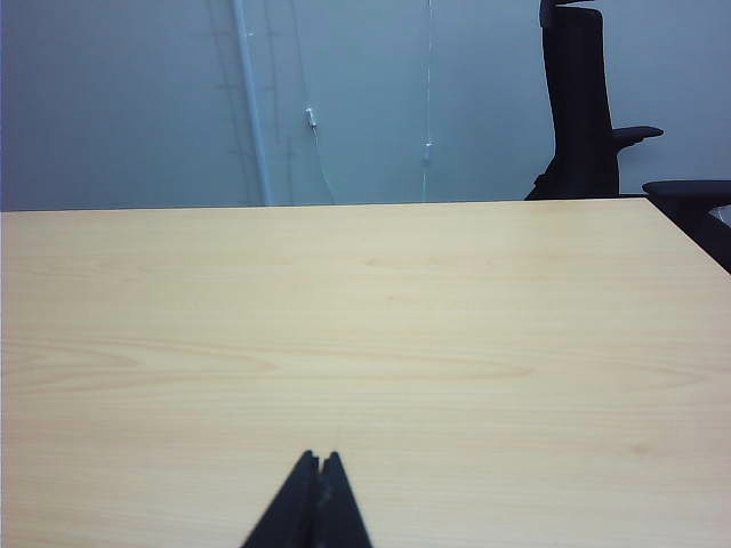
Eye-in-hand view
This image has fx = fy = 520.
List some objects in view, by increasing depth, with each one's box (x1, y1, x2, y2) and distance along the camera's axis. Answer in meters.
1. black office chair: [643, 180, 731, 273]; 1.187 m
2. black office chair: [527, 0, 662, 200]; 1.271 m

